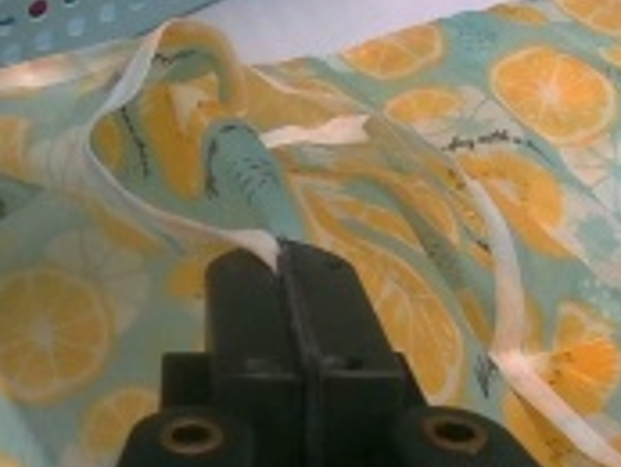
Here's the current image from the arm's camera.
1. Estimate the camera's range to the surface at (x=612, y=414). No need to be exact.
26 centimetres
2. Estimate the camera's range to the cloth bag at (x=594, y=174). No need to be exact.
32 centimetres
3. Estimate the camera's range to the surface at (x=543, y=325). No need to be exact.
28 centimetres
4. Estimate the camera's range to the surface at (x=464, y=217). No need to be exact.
27 centimetres
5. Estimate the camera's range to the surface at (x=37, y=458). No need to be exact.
23 centimetres
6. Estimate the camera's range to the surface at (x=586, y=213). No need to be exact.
30 centimetres
